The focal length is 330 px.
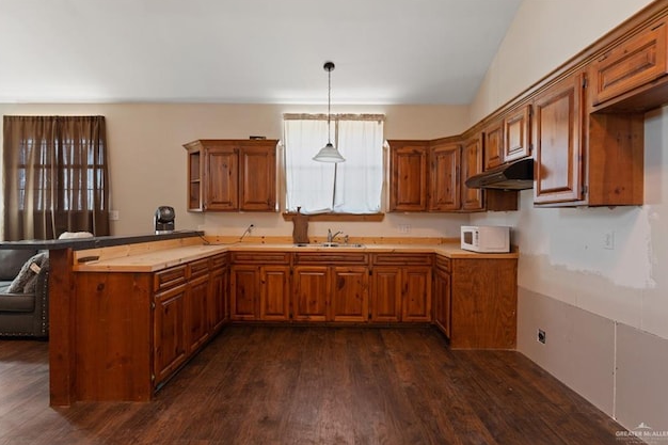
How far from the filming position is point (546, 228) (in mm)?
2842

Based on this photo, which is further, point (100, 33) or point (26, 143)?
point (26, 143)

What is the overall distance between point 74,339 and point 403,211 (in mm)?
3494

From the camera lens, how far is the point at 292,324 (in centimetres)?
394

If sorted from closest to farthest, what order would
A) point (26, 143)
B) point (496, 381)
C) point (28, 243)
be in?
1. point (28, 243)
2. point (496, 381)
3. point (26, 143)

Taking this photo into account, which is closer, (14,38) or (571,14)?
(571,14)

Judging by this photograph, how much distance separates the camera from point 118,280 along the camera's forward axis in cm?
233

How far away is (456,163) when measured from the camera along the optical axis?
3.96 m

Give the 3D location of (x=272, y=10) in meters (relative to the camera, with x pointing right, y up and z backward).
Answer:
(-0.61, 2.10, -3.30)

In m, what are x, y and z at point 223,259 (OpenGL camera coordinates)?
(-1.24, -0.42, -3.77)

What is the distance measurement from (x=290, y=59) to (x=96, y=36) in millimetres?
2090

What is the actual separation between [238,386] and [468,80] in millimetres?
4158

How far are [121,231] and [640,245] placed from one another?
5512 mm

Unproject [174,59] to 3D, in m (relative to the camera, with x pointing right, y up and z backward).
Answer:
(-1.86, 1.90, -3.89)

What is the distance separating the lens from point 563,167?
85.2 inches

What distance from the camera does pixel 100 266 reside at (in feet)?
7.58

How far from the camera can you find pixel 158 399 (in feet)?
7.76

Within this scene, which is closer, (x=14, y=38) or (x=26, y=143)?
(x=14, y=38)

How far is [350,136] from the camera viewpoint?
4501 millimetres

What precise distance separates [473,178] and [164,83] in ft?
12.7

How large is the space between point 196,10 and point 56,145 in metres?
2.91

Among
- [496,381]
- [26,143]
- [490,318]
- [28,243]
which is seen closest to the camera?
[28,243]

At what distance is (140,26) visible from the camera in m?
3.49
